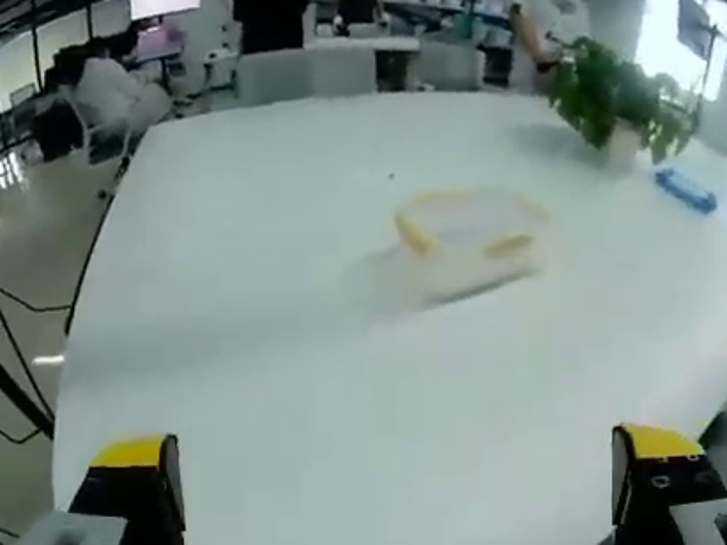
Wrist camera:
Q1. How much further from the lens than the large white table at (349, 423) is the spot at (317, 165)?
A1. 37.4 cm

Q2. How much further from the lens than the spot at (153, 376) is the spot at (540, 199)?
A2. 27.3 cm

Q3. How much further from the lens than the potted plant at (619, 99) is the spot at (107, 137)?
A3. 112.4 cm

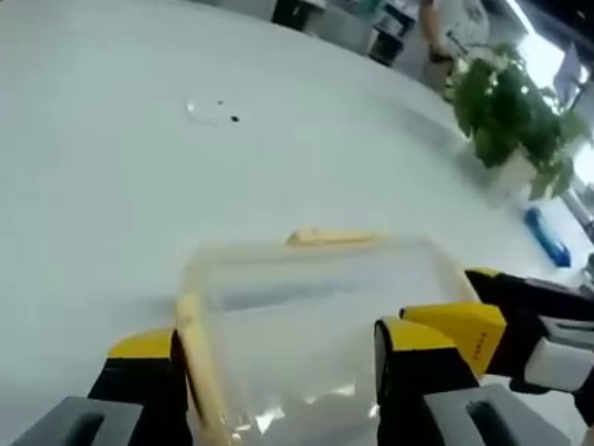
Q4. How much further from the lens than the white worktop at (26, 215) is the spot at (98, 124)?
A4. 8.1 cm

Q5. How much further from the lens than the spot at (269, 438) is the spot at (535, 118)?
A5. 29.7 cm

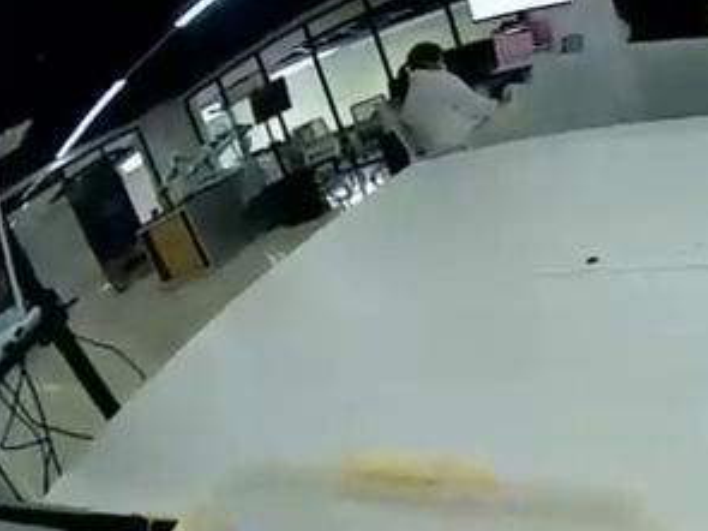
Q6. How much further from the lens than the spot at (344, 404) is the spot at (92, 282)?
A6. 581.9 cm

